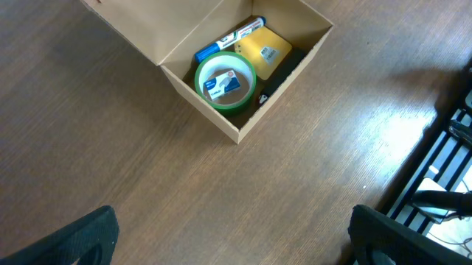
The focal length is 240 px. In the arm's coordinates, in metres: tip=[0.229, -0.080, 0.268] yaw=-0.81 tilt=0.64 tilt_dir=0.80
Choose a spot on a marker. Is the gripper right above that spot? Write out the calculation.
Marker: at (225, 43)
Going straight down, the gripper lands at: (241, 187)
Gap right in the picture ≈ -0.025 m
Gap up in the picture ≈ 0.217 m
Picture right, in the arm's axes = (cos(yaw), sin(yaw)) = (cos(-0.81), sin(-0.81)) = (0.689, -0.724)
Picture up, in the arm's axes = (-sin(yaw), cos(yaw)) = (0.724, 0.689)
Move = gap right · picture right + gap up · picture up = -0.025 · (0.689, -0.724) + 0.217 · (0.724, 0.689) = (0.140, 0.168) m
Goal = tip + move = (0.229, -0.080) + (0.140, 0.168) = (0.369, 0.088) m
Distance to move = √(0.140² + 0.168²) = 0.219 m
Lined up (within 0.02 m)? 0.219 ≥ 0.02, so no
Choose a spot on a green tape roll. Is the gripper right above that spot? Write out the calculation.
Green tape roll: at (225, 59)
Going straight down, the gripper lands at: (241, 187)
Gap right in the picture ≈ -0.025 m
Gap up in the picture ≈ 0.192 m
Picture right, in the arm's axes = (cos(yaw), sin(yaw)) = (cos(-0.81), sin(-0.81)) = (0.689, -0.724)
Picture up, in the arm's axes = (-sin(yaw), cos(yaw)) = (0.724, 0.689)
Move = gap right · picture right + gap up · picture up = -0.025 · (0.689, -0.724) + 0.192 · (0.724, 0.689) = (0.122, 0.150) m
Goal = tip + move = (0.229, -0.080) + (0.122, 0.150) = (0.351, 0.070) m
Distance to move = √(0.122² + 0.150²) = 0.193 m
Lined up (within 0.02 m)? 0.193 ≥ 0.02, so no
